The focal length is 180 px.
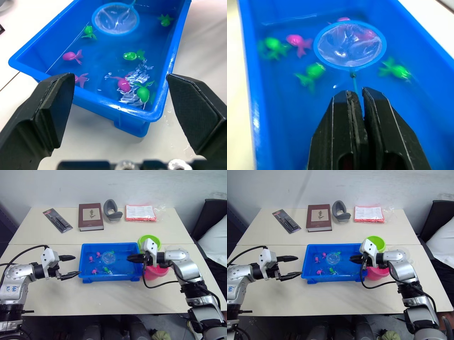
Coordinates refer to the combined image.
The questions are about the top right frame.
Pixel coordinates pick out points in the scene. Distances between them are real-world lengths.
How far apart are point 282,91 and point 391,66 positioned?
0.445 ft

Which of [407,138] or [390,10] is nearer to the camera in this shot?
[407,138]

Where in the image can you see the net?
(350, 46)

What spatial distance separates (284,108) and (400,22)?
0.556 ft

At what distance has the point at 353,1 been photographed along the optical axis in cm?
27.7

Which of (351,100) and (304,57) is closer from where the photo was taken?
(351,100)

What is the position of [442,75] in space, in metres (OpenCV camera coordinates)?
(0.104, -0.009, 0.177)

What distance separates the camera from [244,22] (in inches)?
7.63

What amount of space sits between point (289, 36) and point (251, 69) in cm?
9.9

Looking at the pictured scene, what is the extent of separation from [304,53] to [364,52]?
8.7 cm

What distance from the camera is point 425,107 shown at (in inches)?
7.85

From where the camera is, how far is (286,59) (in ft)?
0.743

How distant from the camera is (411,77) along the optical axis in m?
0.217

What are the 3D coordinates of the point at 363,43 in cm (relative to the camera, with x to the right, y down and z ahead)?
(2.5, -4.4, 18.7)

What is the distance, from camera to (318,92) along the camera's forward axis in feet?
0.657

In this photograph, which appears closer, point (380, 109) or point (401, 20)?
point (380, 109)

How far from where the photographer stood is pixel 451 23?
319mm

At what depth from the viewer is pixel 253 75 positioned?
0.155m
